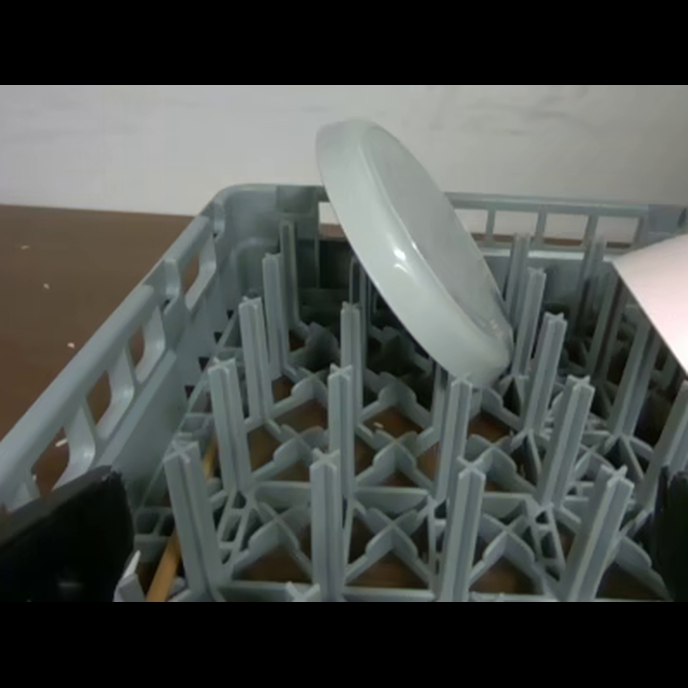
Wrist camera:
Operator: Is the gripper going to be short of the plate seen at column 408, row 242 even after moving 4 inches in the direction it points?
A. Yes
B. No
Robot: A
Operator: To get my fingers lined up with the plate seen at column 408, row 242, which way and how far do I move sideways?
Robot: right by 0.2 inches
